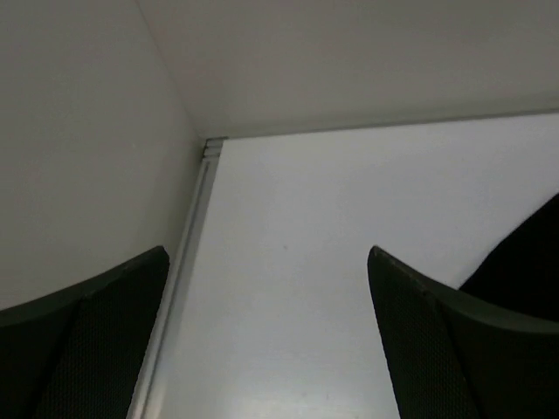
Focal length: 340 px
Judging by eye, point 424,99 is 66.7 cm from the camera.
Depth-wise, point 150,222 exceeds point 55,319 by 50.3 cm.
The camera is separated from point 94,250 by 44.2 cm.
Seen from the camera, point 510,30 lies at a depth of 55.3 cm.
In camera coordinates, point 205,360 has a depth of 47.4 cm.
In camera coordinates, point 279,171 has a depth of 66.5 cm.
